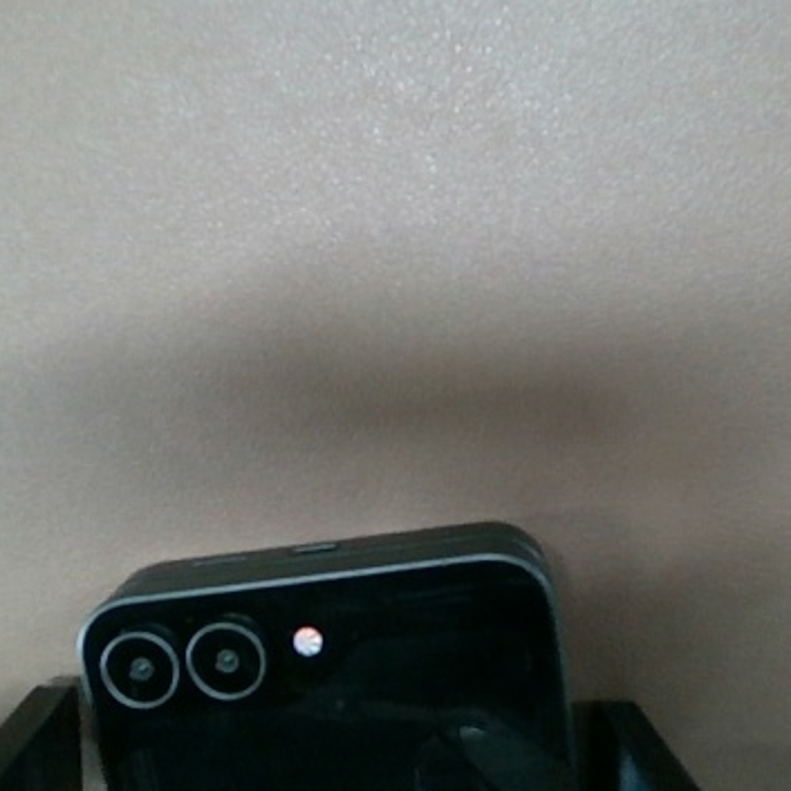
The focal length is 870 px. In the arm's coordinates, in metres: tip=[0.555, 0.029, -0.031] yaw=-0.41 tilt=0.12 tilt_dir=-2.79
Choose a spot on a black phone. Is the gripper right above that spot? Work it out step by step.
Black phone: pixel (337, 720)
Where the gripper would land: (338, 710)
Error right in the picture ≈ 0.006 m
Error up in the picture ≈ 0.019 m
Picture right, in the arm's axes = (cos(yaw), sin(yaw)) = (cos(-0.41), sin(-0.41)) = (0.917, -0.399)
Picture up, in the arm's axes = (-sin(yaw), cos(yaw)) = (0.399, 0.917)
Move = error right × picture right + error up × picture up = 0.006 × (0.917, -0.399) + 0.019 × (0.399, 0.917) = (0.013, 0.015) m
Goal = tip + move = (0.555, 0.029) + (0.013, 0.015) = (0.568, 0.044) m
Distance to move = √(0.013² + 0.015²) = 0.01985 m
Lined up (within 0.02 m)? 0.01985 < 0.02, so yes
